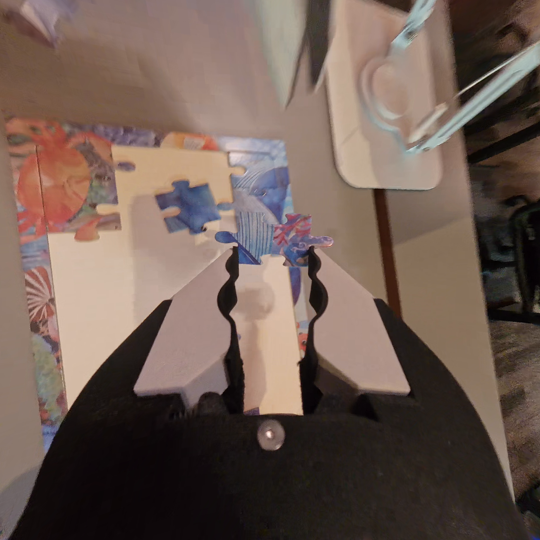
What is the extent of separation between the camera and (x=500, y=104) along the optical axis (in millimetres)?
1675

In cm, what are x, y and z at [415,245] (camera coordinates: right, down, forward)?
(18.6, -3.0, 29.9)

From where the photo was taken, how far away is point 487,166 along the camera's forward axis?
1631 mm

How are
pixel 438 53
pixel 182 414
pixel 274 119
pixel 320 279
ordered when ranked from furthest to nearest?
pixel 438 53
pixel 274 119
pixel 320 279
pixel 182 414

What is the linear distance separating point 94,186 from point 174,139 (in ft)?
0.250

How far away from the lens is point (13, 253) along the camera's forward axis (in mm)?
169

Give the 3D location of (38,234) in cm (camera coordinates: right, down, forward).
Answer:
(-16.8, -2.5, 17.5)

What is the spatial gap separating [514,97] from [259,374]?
276.1 centimetres

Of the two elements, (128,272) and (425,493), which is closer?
(425,493)

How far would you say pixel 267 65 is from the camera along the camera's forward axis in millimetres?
245

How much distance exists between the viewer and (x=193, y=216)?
8.32 inches

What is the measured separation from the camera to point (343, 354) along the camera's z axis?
71 millimetres

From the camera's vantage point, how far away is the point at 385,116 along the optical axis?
28.3 centimetres

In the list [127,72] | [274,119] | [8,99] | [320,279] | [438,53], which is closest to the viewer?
[320,279]

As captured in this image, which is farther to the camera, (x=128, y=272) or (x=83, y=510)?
(x=128, y=272)

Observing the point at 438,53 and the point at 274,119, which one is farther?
the point at 438,53

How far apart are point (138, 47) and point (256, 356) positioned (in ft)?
0.950

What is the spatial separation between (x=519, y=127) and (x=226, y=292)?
2.719 metres

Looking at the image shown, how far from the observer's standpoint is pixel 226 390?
0.207 m

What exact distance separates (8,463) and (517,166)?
2.740 meters

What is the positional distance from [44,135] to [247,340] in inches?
8.85

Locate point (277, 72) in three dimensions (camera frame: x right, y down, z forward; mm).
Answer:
(4, -89, 108)

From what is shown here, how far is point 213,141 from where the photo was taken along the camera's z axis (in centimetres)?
22.1
